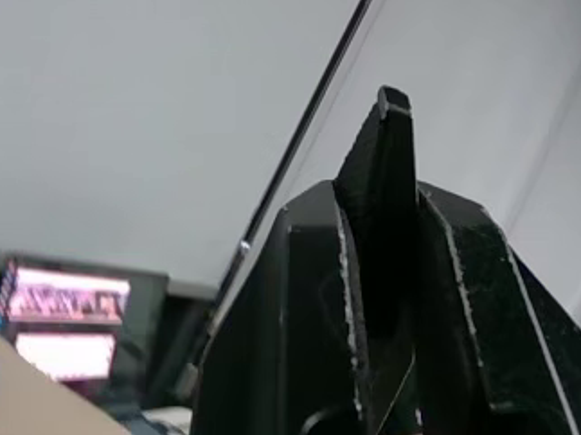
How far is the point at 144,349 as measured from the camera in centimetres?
108.4

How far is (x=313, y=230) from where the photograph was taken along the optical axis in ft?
0.249

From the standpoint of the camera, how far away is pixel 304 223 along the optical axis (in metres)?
0.077

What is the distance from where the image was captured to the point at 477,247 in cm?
7.4

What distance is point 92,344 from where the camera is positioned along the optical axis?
99.7 centimetres
